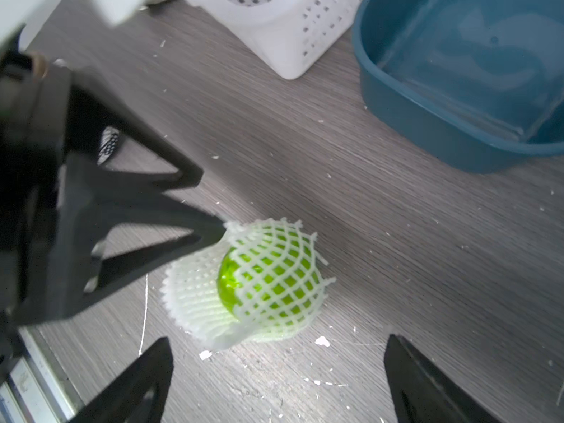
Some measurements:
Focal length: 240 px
- EE vertical move in image to aim at the dark blue tub near column 503, row 78: up
- the dark blue tub near column 503, row 78 distance along gripper axis: 0.160 m
- fingertip-to-dark blue tub near column 503, row 78 lateral offset: right by 0.177 m
